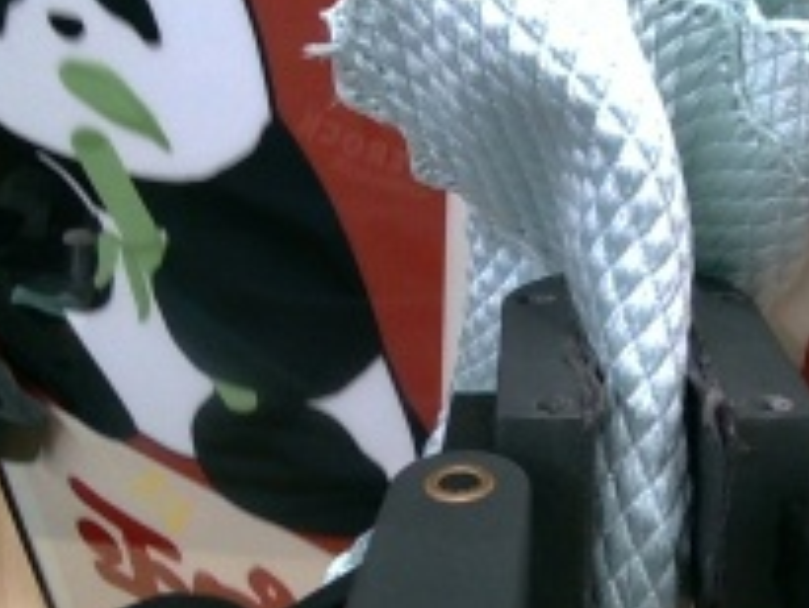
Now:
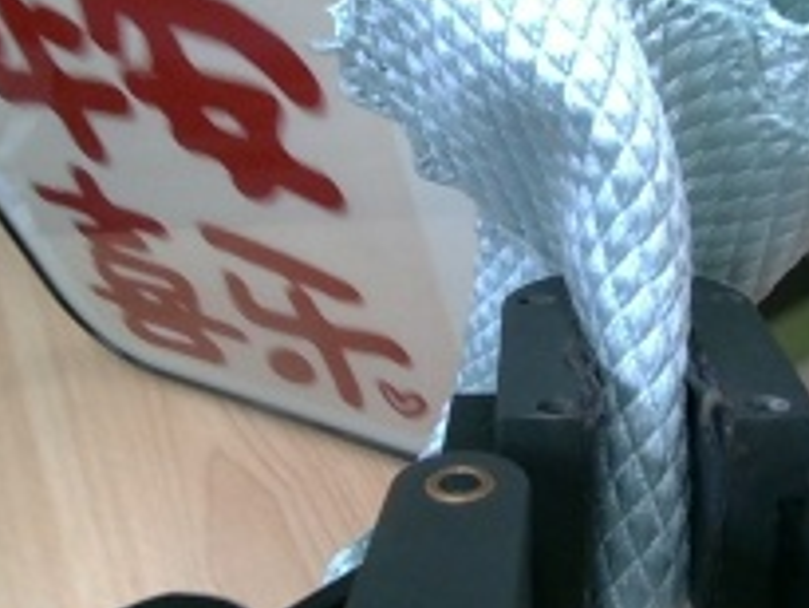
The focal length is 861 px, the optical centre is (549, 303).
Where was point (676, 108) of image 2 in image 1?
moved
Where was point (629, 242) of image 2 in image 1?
moved
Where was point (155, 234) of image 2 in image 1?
out of view
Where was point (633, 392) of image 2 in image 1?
moved
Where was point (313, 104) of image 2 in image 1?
out of view
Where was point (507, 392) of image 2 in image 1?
on the gripper
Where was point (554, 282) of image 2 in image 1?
moved
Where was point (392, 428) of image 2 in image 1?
out of view
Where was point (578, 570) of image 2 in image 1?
on the gripper
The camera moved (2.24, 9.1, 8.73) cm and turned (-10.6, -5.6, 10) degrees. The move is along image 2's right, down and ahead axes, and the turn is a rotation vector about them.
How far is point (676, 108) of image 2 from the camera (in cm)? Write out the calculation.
Match in image 1: it moved, so can't triangulate
Estimated depth ≈ 8.6 cm
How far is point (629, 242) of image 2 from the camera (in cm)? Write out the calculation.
Match in image 1: it moved, so can't triangulate
Estimated depth ≈ 8.2 cm
